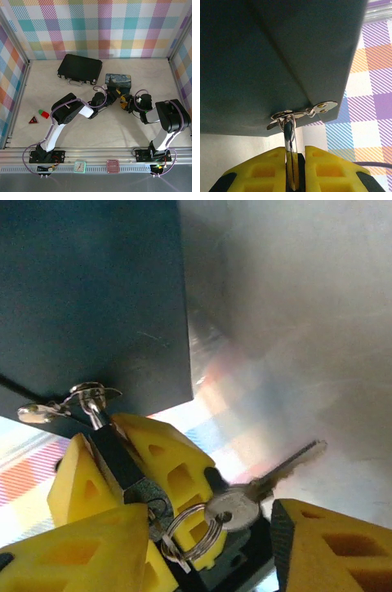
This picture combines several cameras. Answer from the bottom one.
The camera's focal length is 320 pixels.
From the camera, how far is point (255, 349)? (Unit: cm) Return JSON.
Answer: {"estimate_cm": 13.8}
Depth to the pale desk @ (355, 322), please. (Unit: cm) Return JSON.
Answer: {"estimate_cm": 7.4}
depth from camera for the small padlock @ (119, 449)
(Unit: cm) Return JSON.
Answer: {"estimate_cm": 9.9}
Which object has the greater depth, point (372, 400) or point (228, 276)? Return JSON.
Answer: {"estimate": "point (228, 276)"}
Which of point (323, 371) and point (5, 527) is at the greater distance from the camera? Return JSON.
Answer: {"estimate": "point (5, 527)"}
